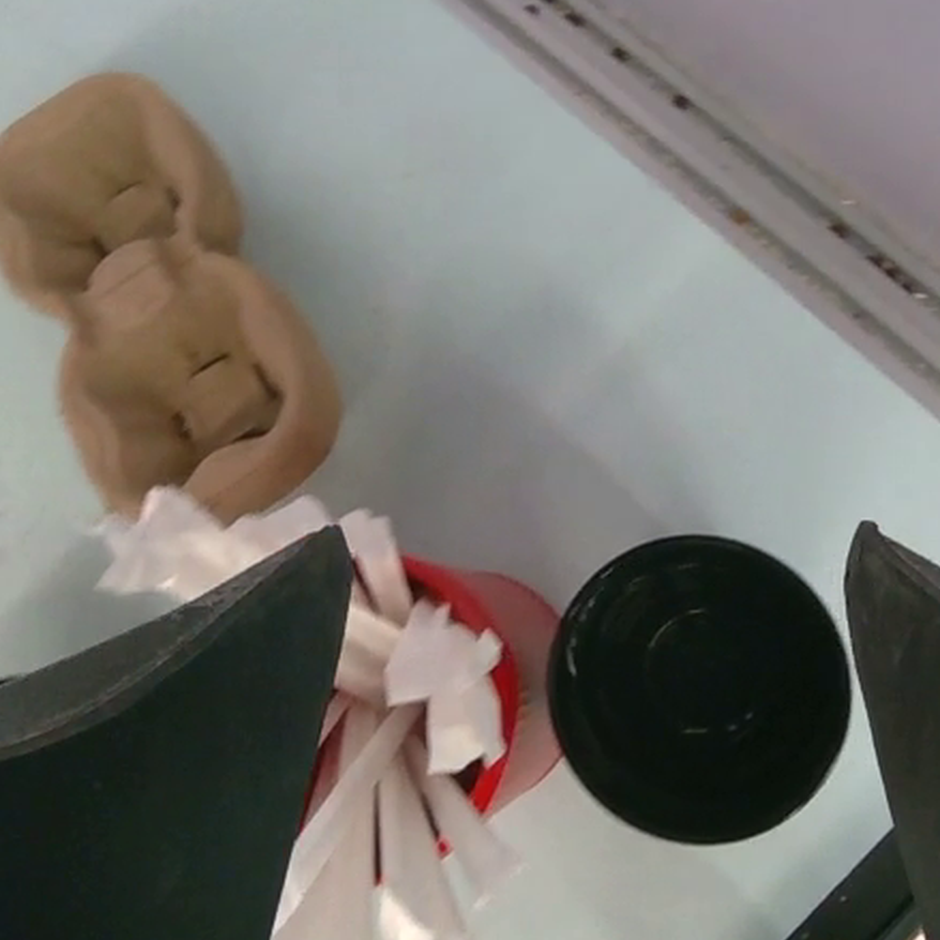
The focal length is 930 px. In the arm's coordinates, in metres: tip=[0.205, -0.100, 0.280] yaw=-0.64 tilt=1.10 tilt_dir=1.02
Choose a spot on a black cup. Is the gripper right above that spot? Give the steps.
Black cup: at (699, 658)
Where the gripper would land: (681, 601)
Offset right in the picture: about 0.005 m
Offset up in the picture: about -0.020 m
Picture right, in the arm's axes = (cos(yaw), sin(yaw)) = (cos(-0.64), sin(-0.64)) = (0.802, -0.597)
Picture up, in the arm's axes = (-sin(yaw), cos(yaw)) = (0.597, 0.802)
Move = offset right * picture right + offset up * picture up = 0.005 * (0.802, -0.597) + (-0.020) * (0.597, 0.802) = (-0.008, -0.019) m
Goal = tip + move = (0.205, -0.100) + (-0.008, -0.019) = (0.197, -0.119) m
Length of the move = sqrt((-0.008)^2 + (-0.019)^2) = 0.021 m
Lined up (within 0.02 m)? 0.021 >= 0.02, so no
